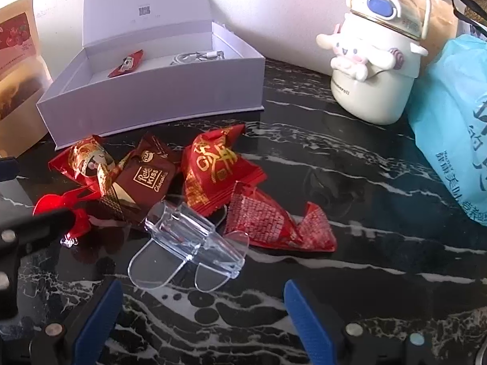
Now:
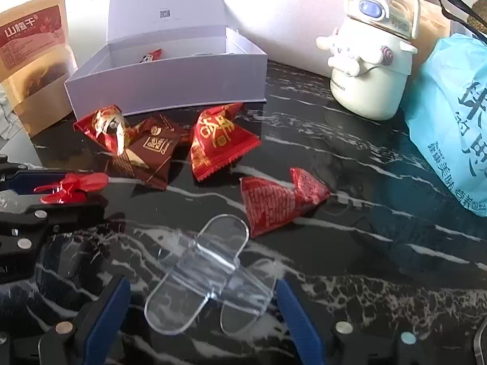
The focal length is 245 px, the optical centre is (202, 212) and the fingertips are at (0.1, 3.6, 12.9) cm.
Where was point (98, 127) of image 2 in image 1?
[76, 167]
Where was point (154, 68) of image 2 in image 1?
[137, 81]
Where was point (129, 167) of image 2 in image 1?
[118, 207]
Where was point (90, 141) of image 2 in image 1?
[69, 180]
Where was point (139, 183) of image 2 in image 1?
[130, 227]
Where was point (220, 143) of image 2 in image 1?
[220, 177]
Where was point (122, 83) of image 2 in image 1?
[102, 100]
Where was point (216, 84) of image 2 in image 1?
[209, 93]
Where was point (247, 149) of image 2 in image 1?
[251, 184]
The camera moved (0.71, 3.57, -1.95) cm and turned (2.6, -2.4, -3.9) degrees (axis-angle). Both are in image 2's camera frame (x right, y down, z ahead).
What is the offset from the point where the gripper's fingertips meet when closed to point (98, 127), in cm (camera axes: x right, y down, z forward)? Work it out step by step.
In image 1: (76, 167)
Lens distortion: too large to triangulate
Estimated depth ≈ 18.4 cm
Right of the camera ≈ -8.7 cm
Down from the camera ≈ -7.1 cm
Offset = (right, down, depth) - fingertips = (-8.7, -7.1, 18.4) - (0.1, 3.6, 12.9) = (-8.8, -10.7, 5.5) cm
Is that point where the fingertips would close? no
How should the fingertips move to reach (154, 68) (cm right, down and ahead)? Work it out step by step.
In image 1: (137, 81)
Lens distortion: too large to triangulate
Estimated depth ≈ 21.4 cm
Right of the camera ≈ -4.8 cm
Down from the camera ≈ -14.5 cm
Offset = (right, down, depth) - fingertips = (-4.8, -14.5, 21.4) - (0.1, 3.6, 12.9) = (-4.9, -18.1, 8.5) cm
Is that point where the fingertips would close? no
